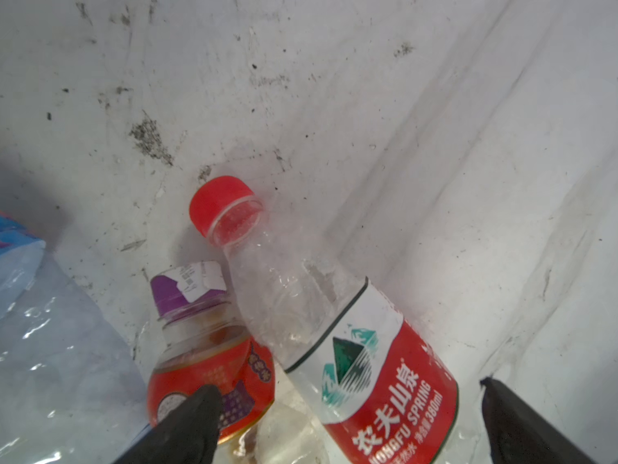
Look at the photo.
Suppose the image is mirrored top-to-bottom; is the purple cap at pixel (191, 284) then positioned higher in it than the bottle at pixel (371, 378)?
Answer: no
If I nudge the bottle at pixel (371, 378) away from the purple cap at pixel (191, 284), which way does it travel in the photo, right or left?
Answer: right
To drag a selection box from the center of the bottle at pixel (371, 378) to the center of the purple cap at pixel (191, 284) in top-origin pixel coordinates, would the y displacement be positive or negative?
Answer: negative
If we keep only the pixel columns to the right of the bottle at pixel (371, 378)'s center, is the purple cap at pixel (191, 284)'s center kept?
Answer: no
